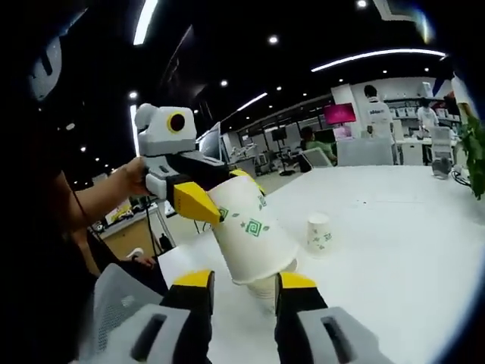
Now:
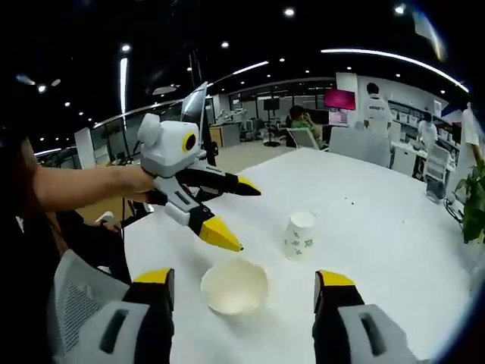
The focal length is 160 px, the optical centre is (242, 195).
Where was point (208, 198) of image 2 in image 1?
hidden
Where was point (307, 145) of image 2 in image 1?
[321, 165]
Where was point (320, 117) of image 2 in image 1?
[327, 137]
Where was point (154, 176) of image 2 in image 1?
moved
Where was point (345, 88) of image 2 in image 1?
[342, 101]
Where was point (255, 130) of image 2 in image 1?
[269, 162]
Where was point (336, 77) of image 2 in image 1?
[332, 93]
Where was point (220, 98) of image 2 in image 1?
[229, 137]
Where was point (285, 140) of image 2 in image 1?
[299, 167]
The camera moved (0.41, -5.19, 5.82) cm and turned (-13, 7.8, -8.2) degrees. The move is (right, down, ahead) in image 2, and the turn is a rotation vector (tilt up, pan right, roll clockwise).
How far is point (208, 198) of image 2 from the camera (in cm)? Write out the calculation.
Match in image 1: hidden, so can't triangulate
Estimated depth: about 55.6 cm
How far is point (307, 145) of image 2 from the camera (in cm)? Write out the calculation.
Match in image 1: (321, 165)
Lens distortion: too large to triangulate
Estimated depth: about 183.9 cm
